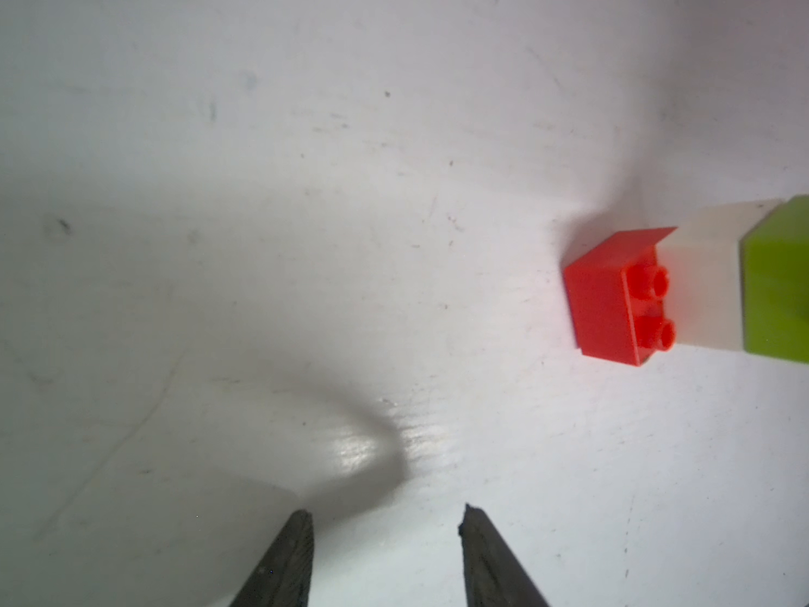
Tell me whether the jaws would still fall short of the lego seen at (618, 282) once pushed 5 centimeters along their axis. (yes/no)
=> no
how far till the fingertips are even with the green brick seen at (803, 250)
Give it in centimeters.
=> approx. 1.7 centimeters
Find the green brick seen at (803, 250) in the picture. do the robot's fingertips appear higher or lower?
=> lower
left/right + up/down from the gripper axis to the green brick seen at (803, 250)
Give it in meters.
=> 0.092 meters to the right, 0.065 meters up
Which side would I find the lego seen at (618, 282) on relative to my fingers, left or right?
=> right
